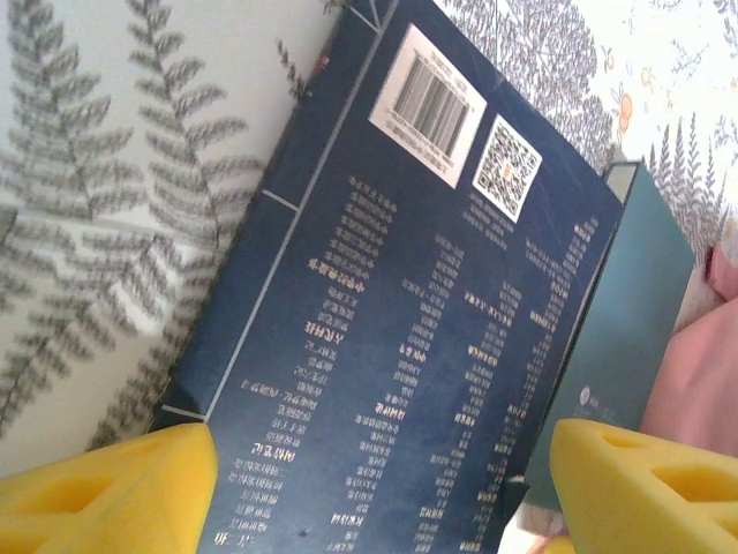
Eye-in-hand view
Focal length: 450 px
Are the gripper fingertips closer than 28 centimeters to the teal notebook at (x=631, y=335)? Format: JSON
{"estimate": true}
